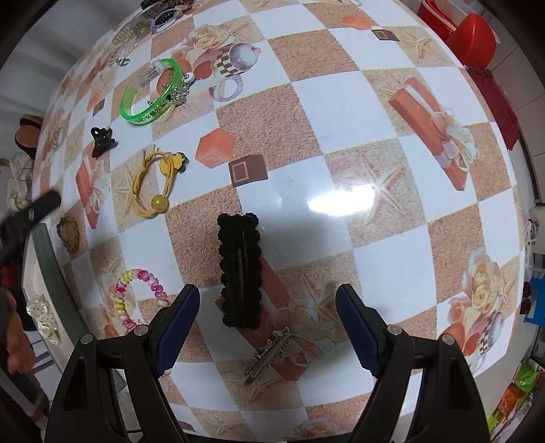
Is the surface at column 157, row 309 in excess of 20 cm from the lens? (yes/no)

No

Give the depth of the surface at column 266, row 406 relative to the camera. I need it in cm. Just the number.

14.6

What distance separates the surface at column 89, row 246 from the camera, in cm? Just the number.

17.7

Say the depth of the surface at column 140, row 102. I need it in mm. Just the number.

160

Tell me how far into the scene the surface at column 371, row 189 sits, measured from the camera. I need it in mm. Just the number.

128

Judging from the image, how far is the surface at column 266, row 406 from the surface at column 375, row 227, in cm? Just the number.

18.1

